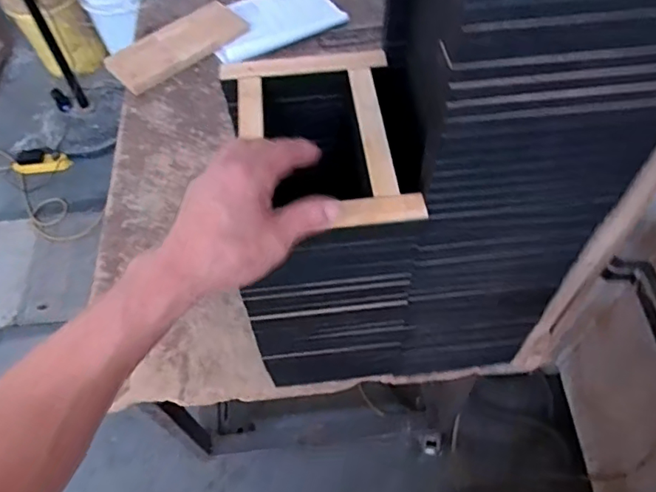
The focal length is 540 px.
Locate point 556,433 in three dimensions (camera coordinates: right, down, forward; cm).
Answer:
(62.1, 50.8, 145.6)

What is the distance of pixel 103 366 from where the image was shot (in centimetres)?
35.0

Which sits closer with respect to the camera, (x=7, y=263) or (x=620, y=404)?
(x=620, y=404)

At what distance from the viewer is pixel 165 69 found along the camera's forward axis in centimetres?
127.3

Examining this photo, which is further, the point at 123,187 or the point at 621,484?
the point at 621,484

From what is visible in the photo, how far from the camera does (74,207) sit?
2.12 meters

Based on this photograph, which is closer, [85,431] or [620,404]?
[85,431]

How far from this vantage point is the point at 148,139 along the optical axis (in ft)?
3.81

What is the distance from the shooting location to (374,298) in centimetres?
61.1

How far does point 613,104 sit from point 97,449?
1428mm

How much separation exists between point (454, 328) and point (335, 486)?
87.6 centimetres

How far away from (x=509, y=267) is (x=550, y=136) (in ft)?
0.73

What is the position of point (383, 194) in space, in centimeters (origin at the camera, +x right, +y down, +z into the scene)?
(4.9, -4.5, 47.3)

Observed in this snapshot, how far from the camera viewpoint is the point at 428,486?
138.5 cm

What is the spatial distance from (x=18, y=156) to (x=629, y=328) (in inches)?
89.66

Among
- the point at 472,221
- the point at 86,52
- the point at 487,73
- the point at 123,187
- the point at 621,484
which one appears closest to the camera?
the point at 487,73

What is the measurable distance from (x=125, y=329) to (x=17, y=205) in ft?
6.89

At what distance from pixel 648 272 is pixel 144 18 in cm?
135.2

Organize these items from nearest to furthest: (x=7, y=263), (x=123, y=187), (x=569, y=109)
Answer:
(x=569, y=109) → (x=123, y=187) → (x=7, y=263)

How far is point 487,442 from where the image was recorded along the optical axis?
4.856 feet

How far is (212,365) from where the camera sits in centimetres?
86.2

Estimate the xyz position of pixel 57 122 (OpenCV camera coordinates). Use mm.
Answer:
(-1140, -522, 2264)

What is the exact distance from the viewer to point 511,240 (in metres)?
0.55
